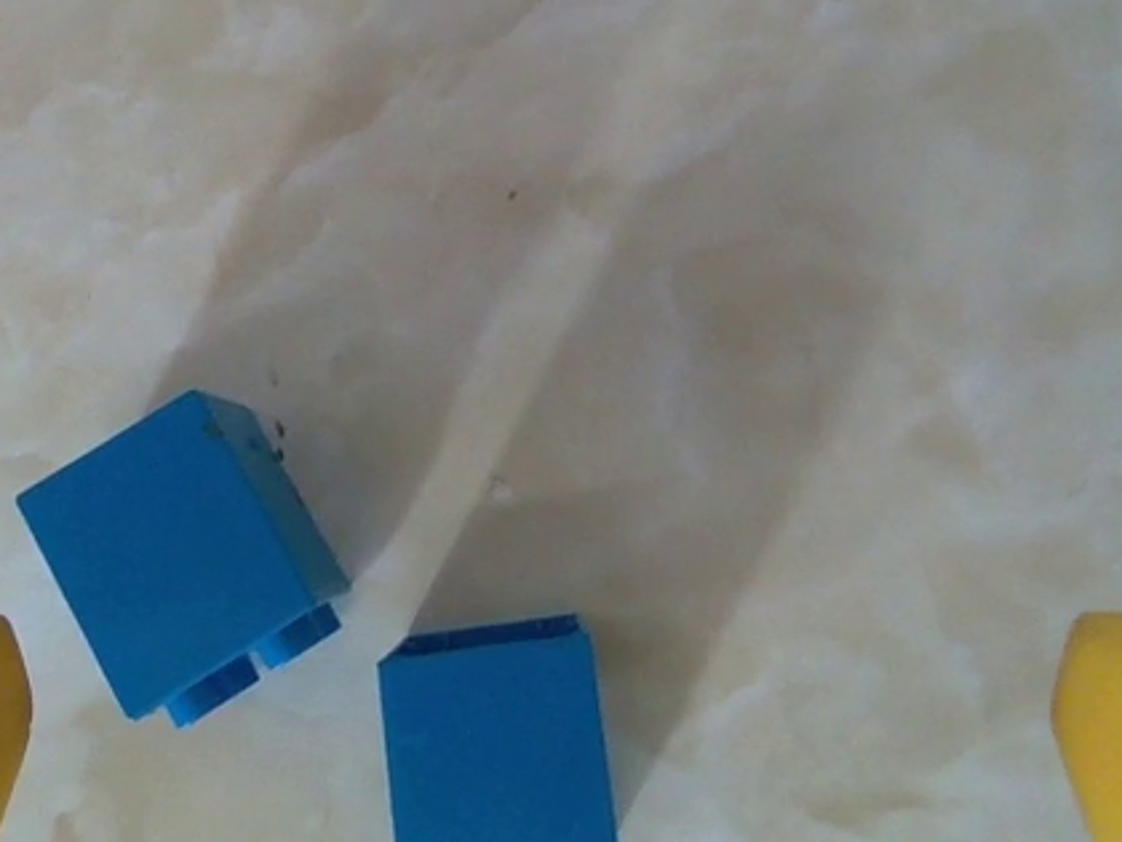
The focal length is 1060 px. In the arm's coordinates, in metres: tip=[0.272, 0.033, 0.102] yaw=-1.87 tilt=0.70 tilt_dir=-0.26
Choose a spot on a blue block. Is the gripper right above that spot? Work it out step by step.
Blue block: pixel (196, 568)
Spot straight below the gripper: (554, 608)
Gap right in the picture ≈ -0.053 m
Gap up in the picture ≈ 0.007 m
Picture right, in the arm's axes = (cos(yaw), sin(yaw)) = (cos(-1.87), sin(-1.87)) = (-0.295, -0.956)
Picture up, in the arm's axes = (-sin(yaw), cos(yaw)) = (0.956, -0.295)
Move = gap right · picture right + gap up · picture up = -0.053 · (-0.295, -0.956) + 0.007 · (0.956, -0.295) = (0.022, 0.049) m
New position = tip + move = (0.272, 0.033) + (0.022, 0.049) = (0.294, 0.082) m
Distance to move = √(0.022² + 0.049²) = 0.054 m
Lined up (within 0.02 m)? 0.054 ≥ 0.02, so no
